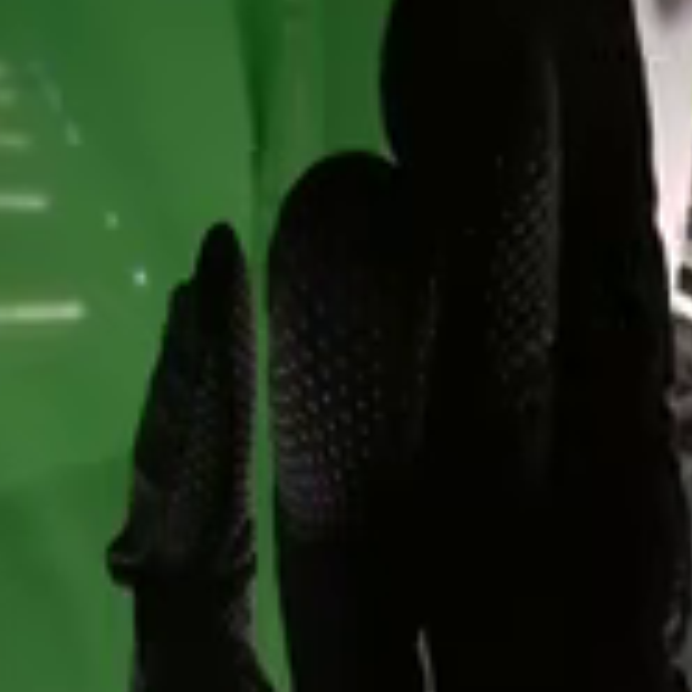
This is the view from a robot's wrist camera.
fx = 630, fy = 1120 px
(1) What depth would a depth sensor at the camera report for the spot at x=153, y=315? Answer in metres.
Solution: Approximately 1.26 metres.
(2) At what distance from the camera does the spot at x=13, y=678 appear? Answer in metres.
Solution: Roughly 1.29 metres.
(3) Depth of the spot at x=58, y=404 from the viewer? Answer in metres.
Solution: Looks like 1.23 metres.
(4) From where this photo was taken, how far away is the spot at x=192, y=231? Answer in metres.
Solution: About 1.26 metres from the camera.
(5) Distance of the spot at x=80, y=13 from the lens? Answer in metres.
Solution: Looks like 1.12 metres.
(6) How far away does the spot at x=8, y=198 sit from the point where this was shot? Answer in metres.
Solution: About 1.14 metres from the camera.
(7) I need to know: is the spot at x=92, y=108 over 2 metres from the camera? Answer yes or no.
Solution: No
